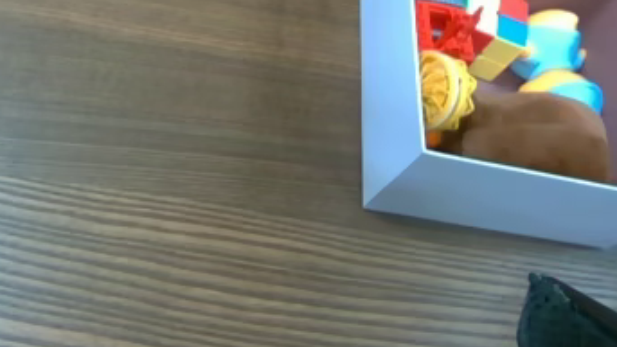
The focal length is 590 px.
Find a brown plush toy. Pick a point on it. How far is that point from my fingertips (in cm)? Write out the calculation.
Where the fingertips would meet: pixel (238, 305), depth: about 9.5 cm
Brown plush toy: pixel (536, 132), depth: about 36.2 cm
Ahead = object depth - fingertip depth = 36.2 - 9.5 = 26.7 cm
Right of the fingertips: about 18.3 cm
Down from the fingertips: about -1.3 cm
Straight-line distance = sqrt(ahead^2 + right^2 + down^2) = sqrt(26.7^2 + 18.3^2 + (-1.3)^2) = 32.4 cm
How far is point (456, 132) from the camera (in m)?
0.383
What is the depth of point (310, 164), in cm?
40.7
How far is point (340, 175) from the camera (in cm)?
40.7
